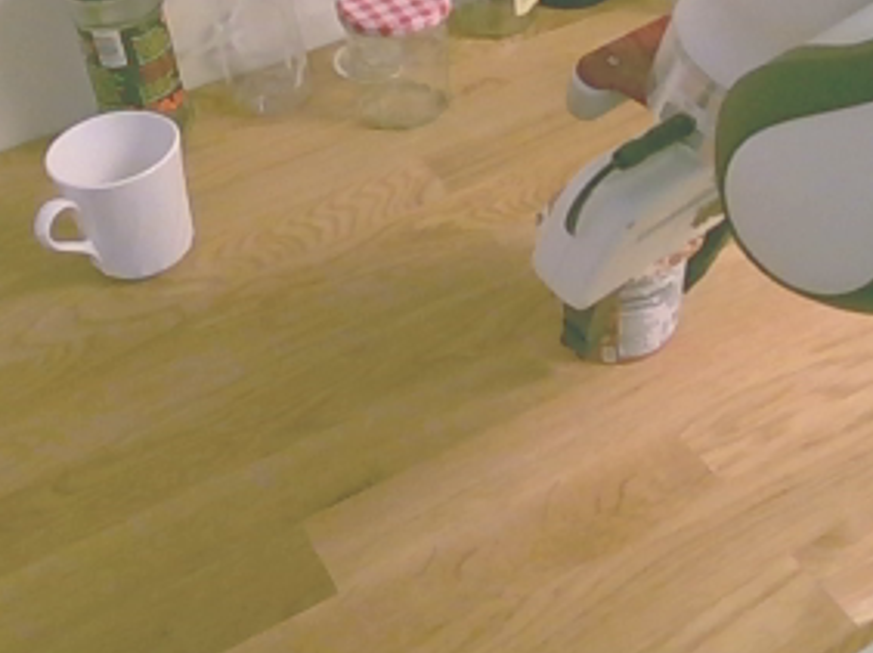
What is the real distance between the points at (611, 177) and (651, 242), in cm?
6.5
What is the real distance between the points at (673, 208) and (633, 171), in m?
0.05
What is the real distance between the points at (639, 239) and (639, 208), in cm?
3.4
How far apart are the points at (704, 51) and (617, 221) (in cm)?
8.4
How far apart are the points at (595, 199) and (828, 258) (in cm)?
14.7
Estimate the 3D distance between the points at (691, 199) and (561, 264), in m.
0.07
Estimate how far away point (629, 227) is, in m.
0.55
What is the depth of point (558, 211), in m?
0.56
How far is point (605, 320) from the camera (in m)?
0.66
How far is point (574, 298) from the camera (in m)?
0.58
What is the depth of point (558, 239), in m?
0.57
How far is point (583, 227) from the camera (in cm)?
55.5
